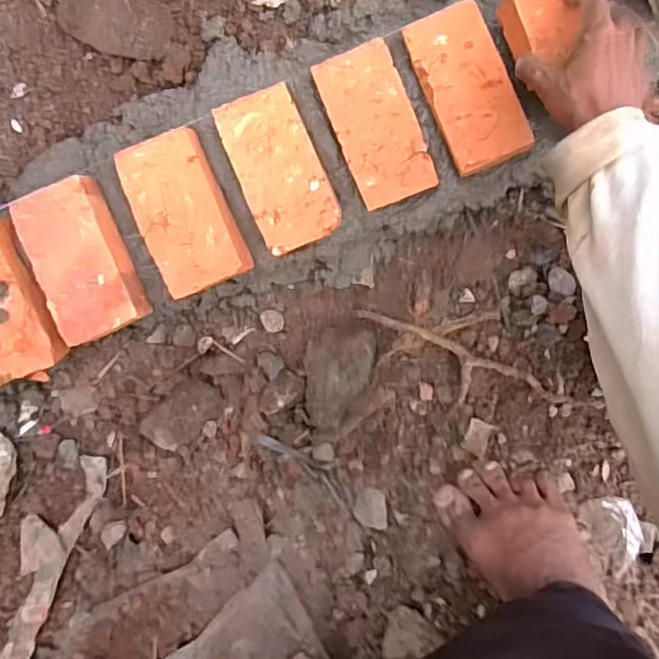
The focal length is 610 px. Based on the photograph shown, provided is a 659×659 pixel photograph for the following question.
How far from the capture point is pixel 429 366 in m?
0.64

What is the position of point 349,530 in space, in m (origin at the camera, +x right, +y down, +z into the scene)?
(0.023, 0.186, 0.627)

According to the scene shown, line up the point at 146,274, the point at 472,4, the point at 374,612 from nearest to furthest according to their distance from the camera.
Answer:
1. the point at 472,4
2. the point at 374,612
3. the point at 146,274

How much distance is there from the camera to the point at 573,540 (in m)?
0.56

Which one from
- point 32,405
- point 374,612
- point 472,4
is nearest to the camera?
point 472,4

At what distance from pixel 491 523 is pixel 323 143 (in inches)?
15.23

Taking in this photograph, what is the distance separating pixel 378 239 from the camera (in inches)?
25.75

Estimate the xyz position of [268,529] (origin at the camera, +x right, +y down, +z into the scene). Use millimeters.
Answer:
(-58, 192, 658)

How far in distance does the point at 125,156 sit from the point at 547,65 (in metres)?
0.40

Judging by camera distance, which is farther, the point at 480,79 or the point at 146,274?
the point at 146,274

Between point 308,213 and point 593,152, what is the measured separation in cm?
27.9

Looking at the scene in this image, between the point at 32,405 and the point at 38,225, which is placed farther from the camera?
the point at 32,405

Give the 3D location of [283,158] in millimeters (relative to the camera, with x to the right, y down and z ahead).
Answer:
(-43, -169, 582)

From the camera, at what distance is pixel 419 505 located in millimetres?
614

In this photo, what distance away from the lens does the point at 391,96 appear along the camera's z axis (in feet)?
1.84

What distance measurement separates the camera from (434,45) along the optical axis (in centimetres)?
54.9

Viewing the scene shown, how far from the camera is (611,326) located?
1.097 feet

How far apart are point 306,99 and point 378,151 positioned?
9.6cm

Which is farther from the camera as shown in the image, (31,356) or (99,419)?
(99,419)

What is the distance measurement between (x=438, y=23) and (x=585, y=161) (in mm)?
242

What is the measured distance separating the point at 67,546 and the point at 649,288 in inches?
25.64

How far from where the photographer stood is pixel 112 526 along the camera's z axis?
69.2 centimetres

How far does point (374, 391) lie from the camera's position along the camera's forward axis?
0.64 metres
